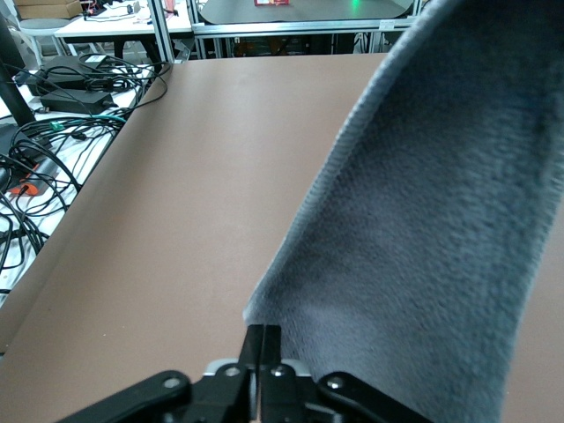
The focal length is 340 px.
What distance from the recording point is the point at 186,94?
1038 mm

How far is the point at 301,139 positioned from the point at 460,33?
0.70 metres

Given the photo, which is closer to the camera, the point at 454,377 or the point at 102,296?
the point at 454,377

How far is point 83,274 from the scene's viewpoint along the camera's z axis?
20.03 inches

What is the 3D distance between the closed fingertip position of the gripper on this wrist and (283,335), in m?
0.01

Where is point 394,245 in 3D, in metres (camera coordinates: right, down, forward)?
(0.051, 0.014, 0.157)

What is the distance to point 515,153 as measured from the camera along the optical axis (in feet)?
0.41

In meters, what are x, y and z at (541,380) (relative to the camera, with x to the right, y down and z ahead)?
(0.286, 0.184, 0.378)

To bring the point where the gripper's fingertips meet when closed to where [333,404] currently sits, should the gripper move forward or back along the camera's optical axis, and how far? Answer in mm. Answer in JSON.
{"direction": "back", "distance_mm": 62}

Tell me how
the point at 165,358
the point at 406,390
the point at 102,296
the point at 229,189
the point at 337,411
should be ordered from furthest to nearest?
the point at 229,189
the point at 102,296
the point at 165,358
the point at 406,390
the point at 337,411

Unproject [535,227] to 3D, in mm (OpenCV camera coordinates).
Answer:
(92, 5, 124)

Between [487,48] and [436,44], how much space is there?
0.02m

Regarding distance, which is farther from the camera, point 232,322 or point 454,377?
point 232,322

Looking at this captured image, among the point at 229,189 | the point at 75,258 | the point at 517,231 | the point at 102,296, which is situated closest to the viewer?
the point at 517,231

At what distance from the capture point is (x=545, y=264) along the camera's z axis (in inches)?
19.75

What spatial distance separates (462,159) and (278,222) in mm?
460

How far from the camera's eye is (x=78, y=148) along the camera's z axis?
0.79 meters

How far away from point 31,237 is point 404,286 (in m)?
0.61

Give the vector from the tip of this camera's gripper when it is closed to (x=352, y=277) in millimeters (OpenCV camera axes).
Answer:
(44, -32, 3)

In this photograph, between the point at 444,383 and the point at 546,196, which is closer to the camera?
the point at 546,196

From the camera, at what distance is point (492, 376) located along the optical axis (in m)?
0.13

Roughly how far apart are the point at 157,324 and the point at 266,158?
0.42 m

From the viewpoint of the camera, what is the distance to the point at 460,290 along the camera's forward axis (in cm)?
14.1

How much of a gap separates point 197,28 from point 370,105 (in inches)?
70.71

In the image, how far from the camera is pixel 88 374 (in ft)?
1.29

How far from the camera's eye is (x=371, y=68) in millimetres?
1175

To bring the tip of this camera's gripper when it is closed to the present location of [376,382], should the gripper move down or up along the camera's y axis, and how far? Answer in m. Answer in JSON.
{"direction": "down", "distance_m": 0.020}
